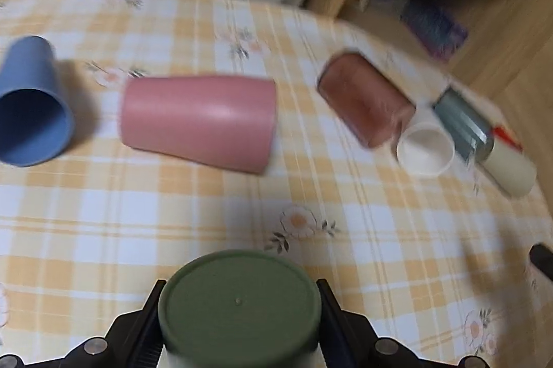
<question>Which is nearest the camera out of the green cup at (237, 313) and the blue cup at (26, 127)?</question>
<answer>green cup</answer>
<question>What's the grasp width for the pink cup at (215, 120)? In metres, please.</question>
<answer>0.061</answer>
